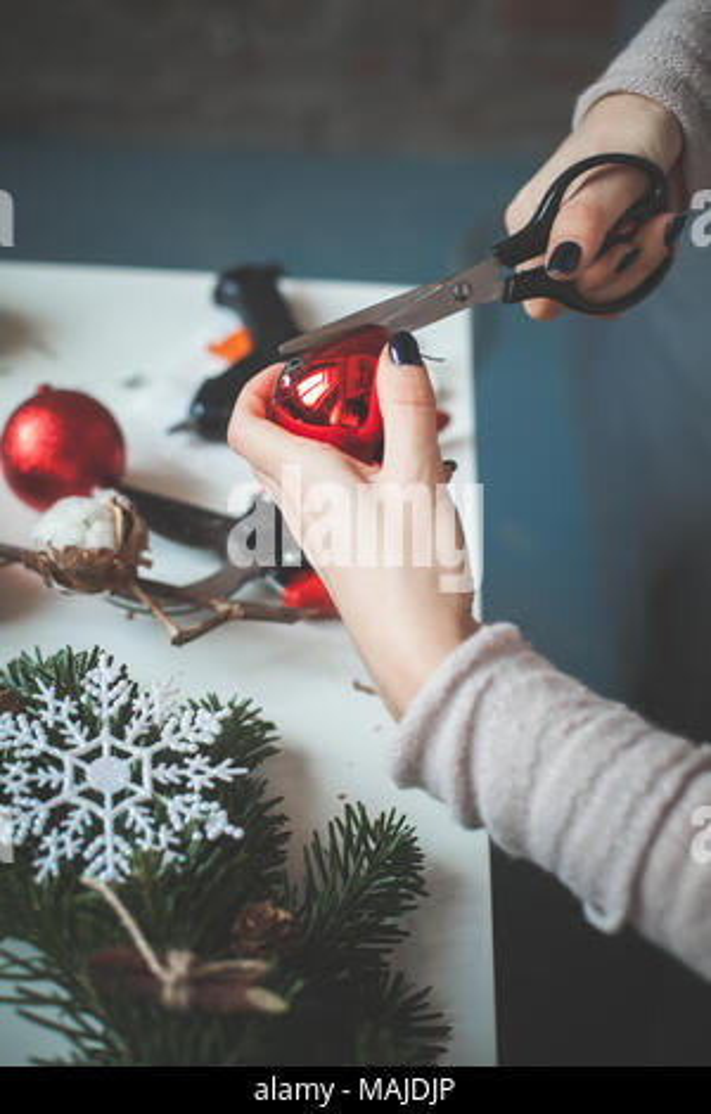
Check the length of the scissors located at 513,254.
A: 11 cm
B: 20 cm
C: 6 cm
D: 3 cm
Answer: B
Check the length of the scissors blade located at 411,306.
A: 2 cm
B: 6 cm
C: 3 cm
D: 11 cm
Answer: D
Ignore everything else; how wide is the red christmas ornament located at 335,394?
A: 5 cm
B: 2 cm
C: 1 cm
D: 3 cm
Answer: A
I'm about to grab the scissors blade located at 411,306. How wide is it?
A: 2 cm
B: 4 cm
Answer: A
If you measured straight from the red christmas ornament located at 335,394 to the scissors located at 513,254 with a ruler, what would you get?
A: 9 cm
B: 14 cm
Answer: B
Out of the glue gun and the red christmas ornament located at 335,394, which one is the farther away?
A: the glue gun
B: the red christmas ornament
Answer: A
